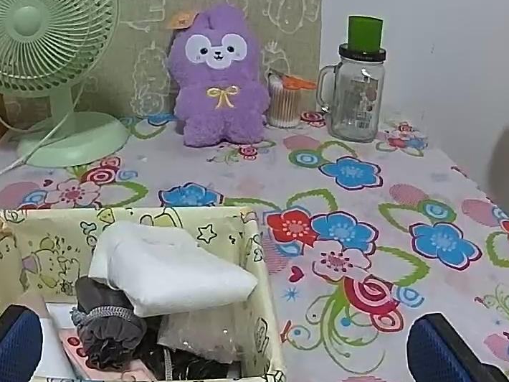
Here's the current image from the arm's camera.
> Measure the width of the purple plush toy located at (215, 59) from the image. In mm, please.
123 millimeters.
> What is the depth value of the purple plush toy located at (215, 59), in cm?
62.7 centimeters.
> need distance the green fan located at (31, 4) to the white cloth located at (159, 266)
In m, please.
0.372 meters.
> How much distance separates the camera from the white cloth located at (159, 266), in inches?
9.3 inches.
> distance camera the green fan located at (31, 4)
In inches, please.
17.4 inches.
